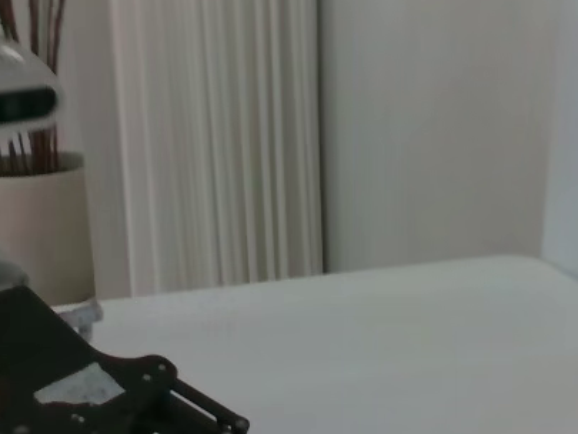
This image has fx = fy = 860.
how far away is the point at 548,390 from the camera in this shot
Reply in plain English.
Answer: Around 0.53 metres.
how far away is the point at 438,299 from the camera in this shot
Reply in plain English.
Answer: Around 0.68 metres.
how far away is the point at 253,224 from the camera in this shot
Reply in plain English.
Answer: Around 2.05 metres.
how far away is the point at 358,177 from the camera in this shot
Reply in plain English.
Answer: Around 1.80 metres.
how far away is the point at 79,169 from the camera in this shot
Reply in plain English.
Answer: Around 2.19 metres.
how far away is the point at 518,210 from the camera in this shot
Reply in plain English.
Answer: Around 1.17 metres.
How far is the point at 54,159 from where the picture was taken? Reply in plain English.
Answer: It's 2.38 metres away.
